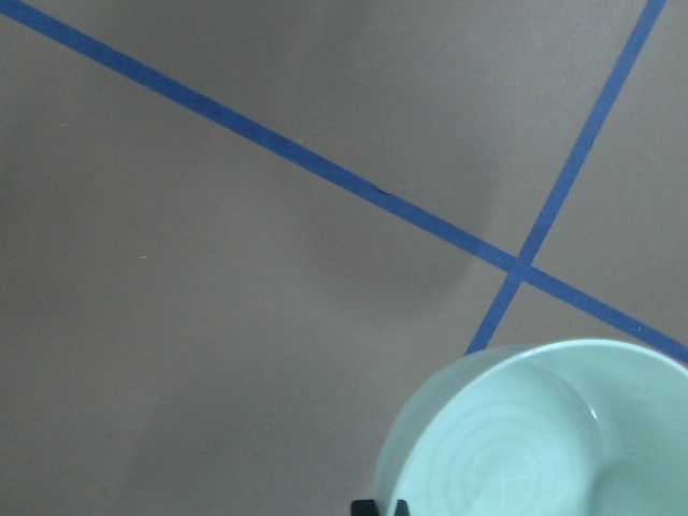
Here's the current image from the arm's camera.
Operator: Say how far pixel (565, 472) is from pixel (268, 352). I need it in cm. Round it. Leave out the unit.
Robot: 16
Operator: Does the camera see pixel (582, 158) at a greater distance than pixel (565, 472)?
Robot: yes
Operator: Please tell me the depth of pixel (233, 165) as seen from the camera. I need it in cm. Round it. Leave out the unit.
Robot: 27
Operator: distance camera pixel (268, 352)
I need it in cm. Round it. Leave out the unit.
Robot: 29
